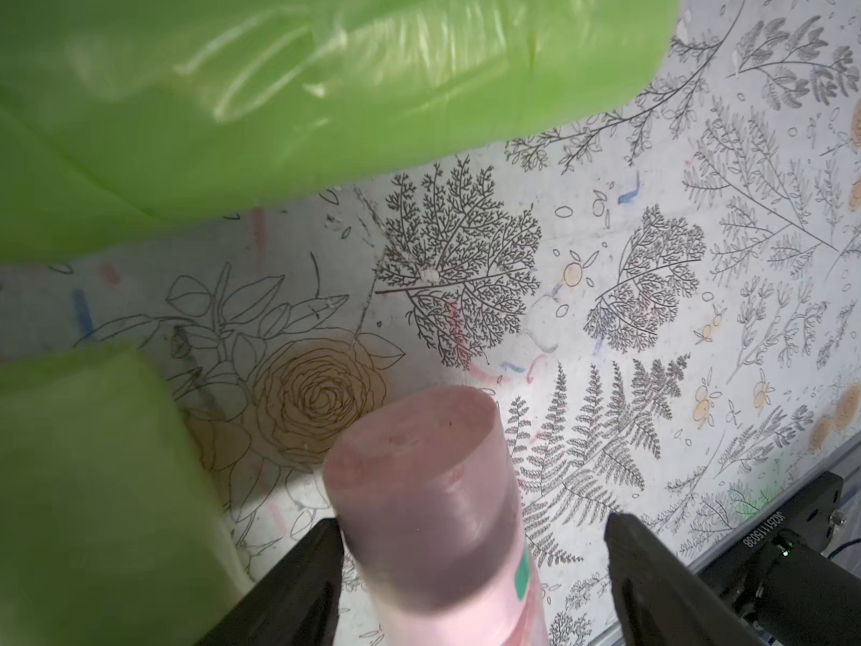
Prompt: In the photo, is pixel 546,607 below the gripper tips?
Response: Yes.

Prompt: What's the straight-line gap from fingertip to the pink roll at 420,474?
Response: 1.0 in.

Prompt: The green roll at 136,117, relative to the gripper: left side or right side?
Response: Left.

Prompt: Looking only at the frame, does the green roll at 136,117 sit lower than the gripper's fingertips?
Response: No.

